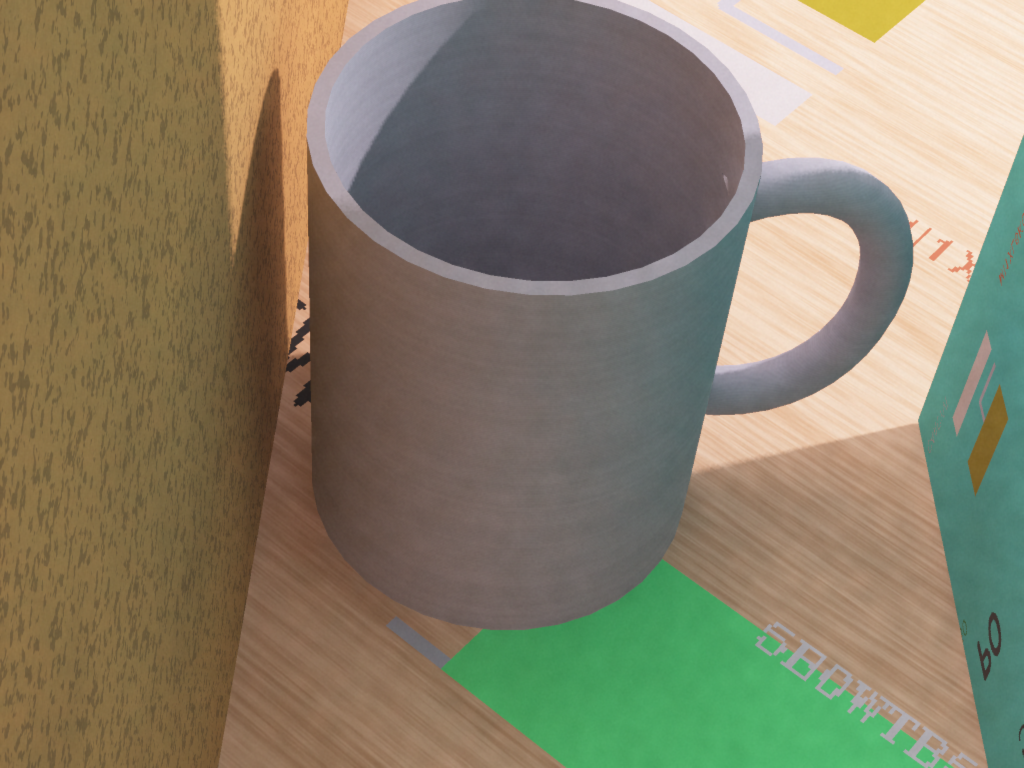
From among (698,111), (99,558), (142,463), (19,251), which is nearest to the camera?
(19,251)

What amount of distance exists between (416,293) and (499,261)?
0.094 metres

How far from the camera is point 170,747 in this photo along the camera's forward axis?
0.917 ft

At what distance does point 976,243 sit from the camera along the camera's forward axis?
443 mm

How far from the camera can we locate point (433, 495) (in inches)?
13.24

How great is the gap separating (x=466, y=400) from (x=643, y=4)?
0.686 feet

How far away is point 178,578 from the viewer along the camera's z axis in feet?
0.896

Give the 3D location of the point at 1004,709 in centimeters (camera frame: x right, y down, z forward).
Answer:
(8.9, 5.9, 34.4)

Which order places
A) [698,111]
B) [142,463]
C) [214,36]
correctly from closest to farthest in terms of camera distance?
[142,463]
[214,36]
[698,111]

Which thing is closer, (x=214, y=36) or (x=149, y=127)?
(x=149, y=127)

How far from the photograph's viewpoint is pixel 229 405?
31.4cm

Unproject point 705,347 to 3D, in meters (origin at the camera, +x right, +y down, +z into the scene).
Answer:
(0.033, -0.006, 0.327)

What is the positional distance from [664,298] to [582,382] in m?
0.020

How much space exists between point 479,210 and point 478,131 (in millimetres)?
21

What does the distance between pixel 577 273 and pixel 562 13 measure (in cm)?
6.6

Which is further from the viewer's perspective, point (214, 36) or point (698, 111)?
point (698, 111)

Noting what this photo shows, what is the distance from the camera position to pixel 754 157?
0.317 m

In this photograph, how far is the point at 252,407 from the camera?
0.348 m

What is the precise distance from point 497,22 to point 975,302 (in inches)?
4.25

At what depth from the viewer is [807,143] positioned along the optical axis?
0.462 meters

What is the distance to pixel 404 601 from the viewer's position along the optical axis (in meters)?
0.366

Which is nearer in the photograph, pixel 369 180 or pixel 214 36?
pixel 214 36

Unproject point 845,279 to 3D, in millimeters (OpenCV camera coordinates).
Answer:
(76, -24, 432)
